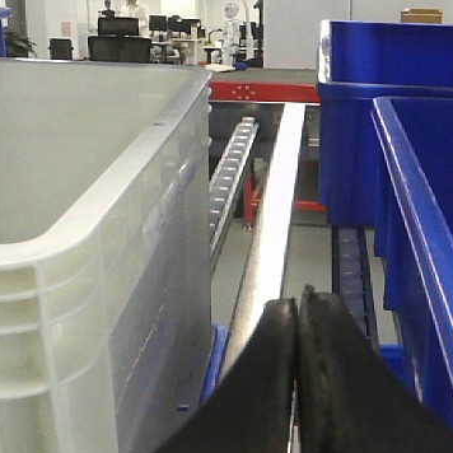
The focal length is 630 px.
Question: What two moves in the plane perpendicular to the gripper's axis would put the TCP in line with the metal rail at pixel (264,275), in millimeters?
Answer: 28 mm to the left, then 216 mm down

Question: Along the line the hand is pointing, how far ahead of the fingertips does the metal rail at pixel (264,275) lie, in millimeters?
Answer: ~386 mm

